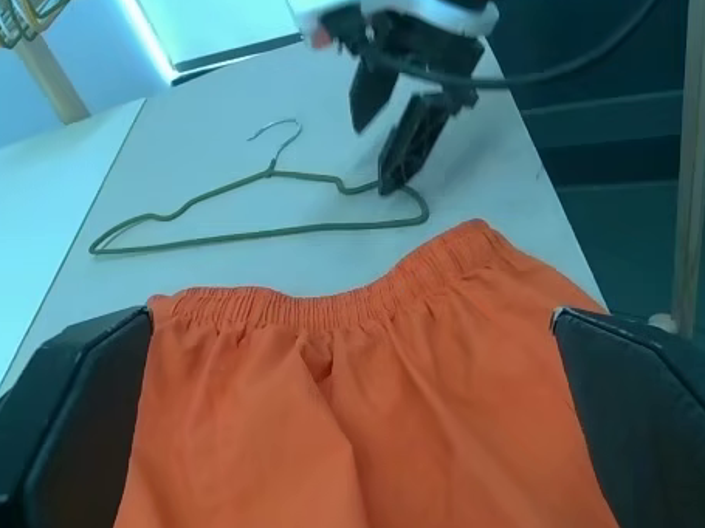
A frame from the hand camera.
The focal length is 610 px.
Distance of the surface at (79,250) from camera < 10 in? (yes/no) No.
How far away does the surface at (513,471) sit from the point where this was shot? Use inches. 9.1 in.
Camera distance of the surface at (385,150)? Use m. 0.416 m.
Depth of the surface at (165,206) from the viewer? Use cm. 52.0 cm.
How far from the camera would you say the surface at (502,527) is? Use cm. 21.5 cm.
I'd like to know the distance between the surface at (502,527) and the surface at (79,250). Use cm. 42.8 cm.
